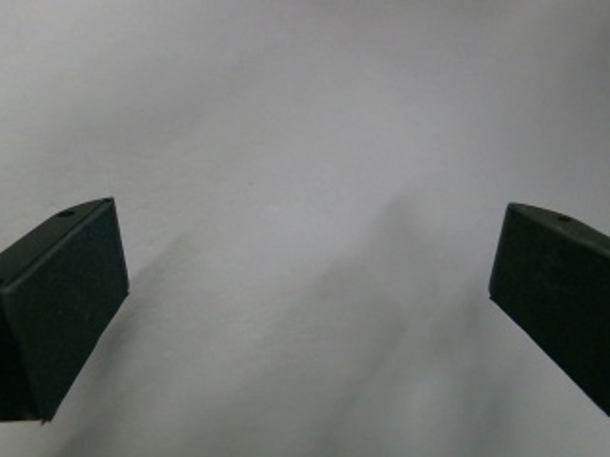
depth of the surface at x=515, y=360 - 12.0 cm
closer to viewer the surface at x=376, y=282 vs the surface at x=588, y=176 - The surface at x=376, y=282
camera depth of the surface at x=408, y=33 - 16.5 cm
distance from camera to the surface at x=134, y=176 - 12.2 cm
the surface at x=159, y=157 z distance from camera - 12.6 cm
